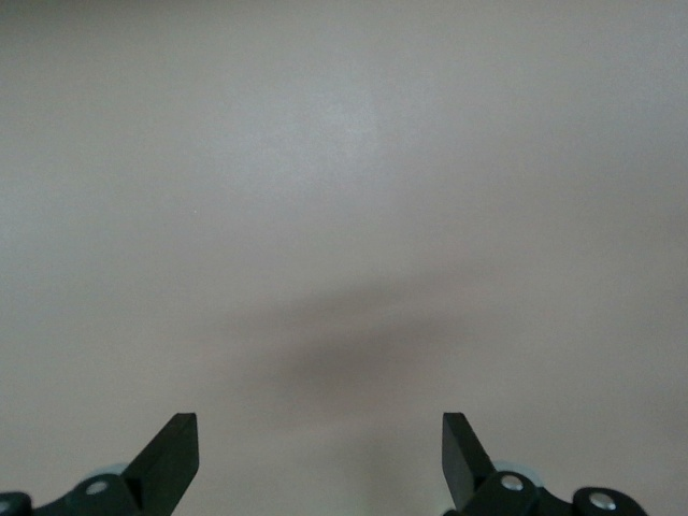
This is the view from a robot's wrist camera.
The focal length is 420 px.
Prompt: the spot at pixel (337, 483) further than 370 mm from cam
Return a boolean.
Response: True

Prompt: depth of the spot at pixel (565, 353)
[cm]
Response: 61.2 cm.

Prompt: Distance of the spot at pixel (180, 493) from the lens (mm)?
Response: 135 mm.

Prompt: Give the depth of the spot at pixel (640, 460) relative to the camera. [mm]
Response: 639 mm.

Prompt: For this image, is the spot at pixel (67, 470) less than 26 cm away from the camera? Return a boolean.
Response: False

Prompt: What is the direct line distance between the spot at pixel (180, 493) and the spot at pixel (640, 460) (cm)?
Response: 75.1 cm.

